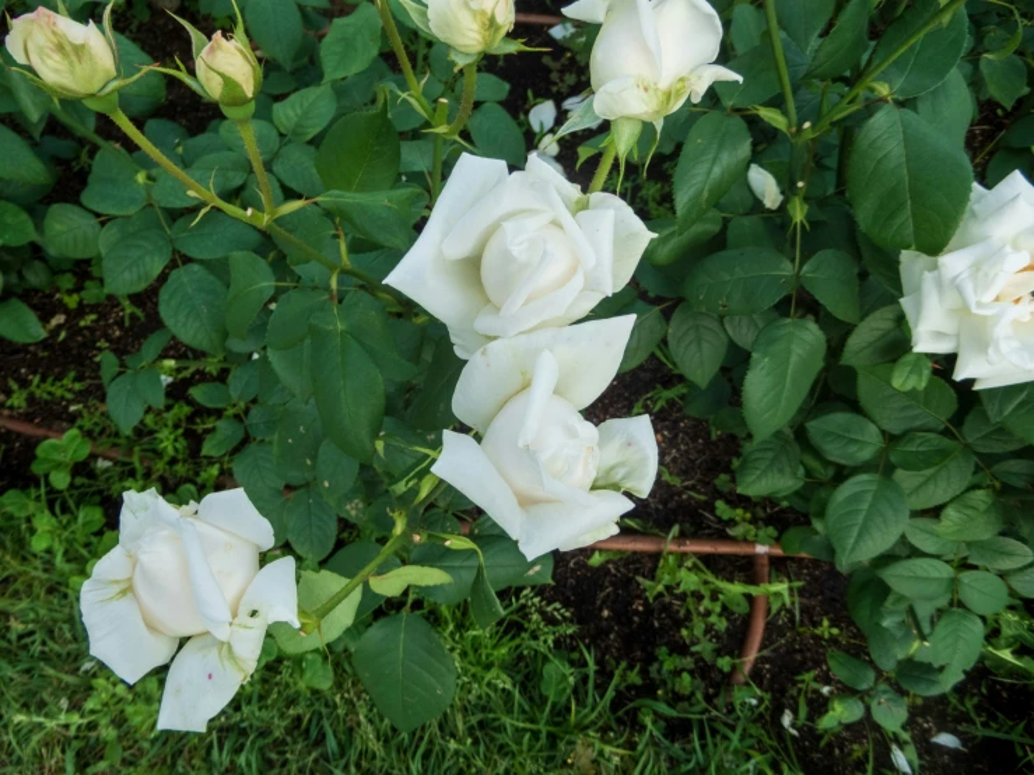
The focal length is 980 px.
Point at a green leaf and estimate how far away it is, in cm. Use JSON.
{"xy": [346, 388], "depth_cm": 42.3}
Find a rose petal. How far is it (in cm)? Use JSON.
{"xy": [121, 620], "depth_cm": 34.9}
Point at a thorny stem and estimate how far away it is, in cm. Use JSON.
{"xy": [360, 577], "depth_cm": 38.6}
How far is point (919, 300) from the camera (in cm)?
43.6
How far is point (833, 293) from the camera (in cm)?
49.4
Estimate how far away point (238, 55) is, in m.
0.33
